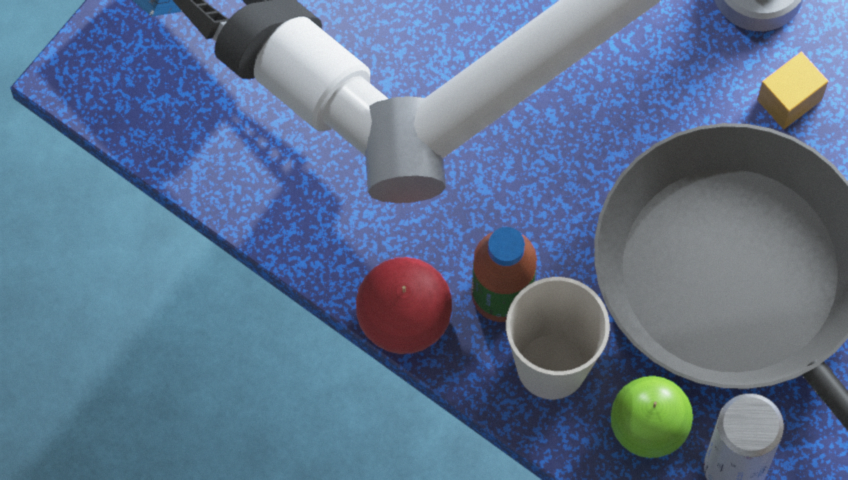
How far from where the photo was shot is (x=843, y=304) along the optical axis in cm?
270.5

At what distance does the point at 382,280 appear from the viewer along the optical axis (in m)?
2.65

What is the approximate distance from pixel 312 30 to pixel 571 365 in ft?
1.22

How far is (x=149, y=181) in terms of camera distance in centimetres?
275.9

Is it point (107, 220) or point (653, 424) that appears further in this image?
point (107, 220)

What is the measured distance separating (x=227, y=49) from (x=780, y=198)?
1.691 ft

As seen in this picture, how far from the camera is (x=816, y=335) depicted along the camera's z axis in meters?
2.71

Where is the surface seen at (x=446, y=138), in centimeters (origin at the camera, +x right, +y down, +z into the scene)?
(1.8, -8.1, 253.1)

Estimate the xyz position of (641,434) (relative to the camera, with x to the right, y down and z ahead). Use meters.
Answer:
(0.181, 0.162, 2.627)

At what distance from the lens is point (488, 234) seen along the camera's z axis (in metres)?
2.65

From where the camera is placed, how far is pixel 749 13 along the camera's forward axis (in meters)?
2.78

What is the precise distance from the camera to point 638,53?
2.80 meters

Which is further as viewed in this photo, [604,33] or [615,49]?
[615,49]

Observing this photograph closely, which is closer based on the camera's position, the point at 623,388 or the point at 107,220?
the point at 623,388

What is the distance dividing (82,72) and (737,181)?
0.58 meters

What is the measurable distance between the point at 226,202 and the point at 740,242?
0.45m

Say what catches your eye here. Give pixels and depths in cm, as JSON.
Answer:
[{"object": "cup", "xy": [556, 335], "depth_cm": 270.9}, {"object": "bottle", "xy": [501, 271], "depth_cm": 262.2}]

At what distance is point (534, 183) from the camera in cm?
276.0
